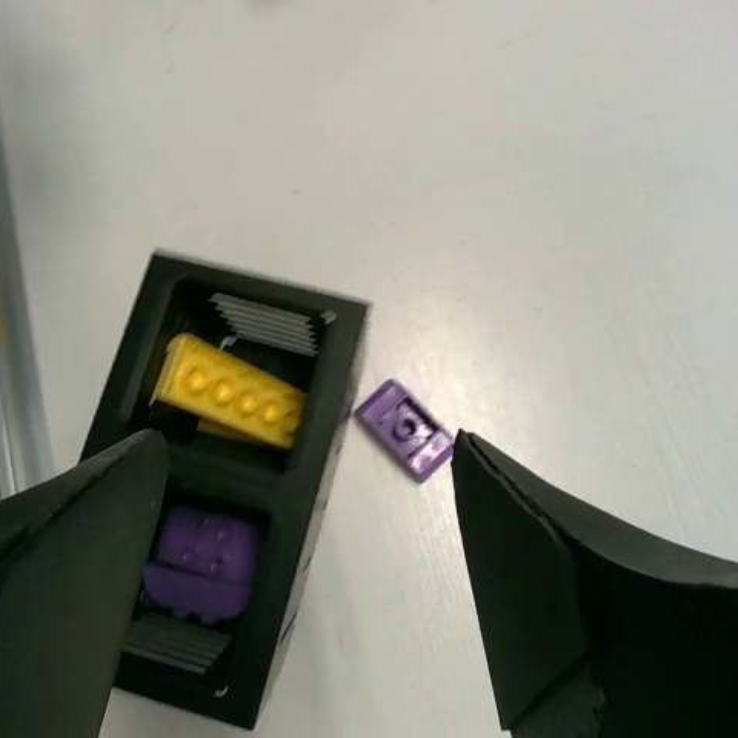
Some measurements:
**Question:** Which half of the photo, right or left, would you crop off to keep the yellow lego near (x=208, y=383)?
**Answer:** right

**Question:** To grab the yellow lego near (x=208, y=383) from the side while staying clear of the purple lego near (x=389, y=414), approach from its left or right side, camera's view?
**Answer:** left

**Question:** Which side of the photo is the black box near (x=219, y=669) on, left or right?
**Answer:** left

